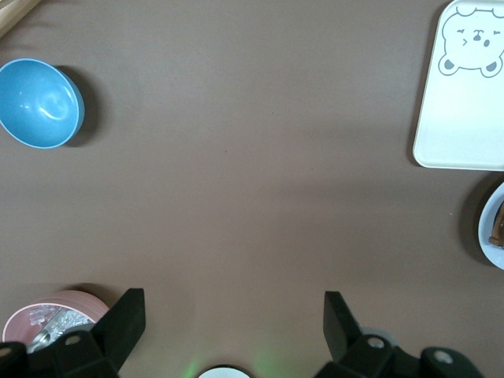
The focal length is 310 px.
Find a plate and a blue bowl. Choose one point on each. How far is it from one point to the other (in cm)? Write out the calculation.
Plate: pixel (487, 214), depth ≈ 53.8 cm
Blue bowl: pixel (41, 101), depth ≈ 49.7 cm
Difference across the image ≈ 78.7 cm
Depth difference = 53.8 − 49.7 = 4.1 cm
Straight-line distance = √(difference across the image² + depth difference²) = √(78.7² + 4.1²) = 78.8 cm
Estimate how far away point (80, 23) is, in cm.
47.7
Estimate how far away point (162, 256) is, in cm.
59.1
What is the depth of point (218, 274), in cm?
60.2
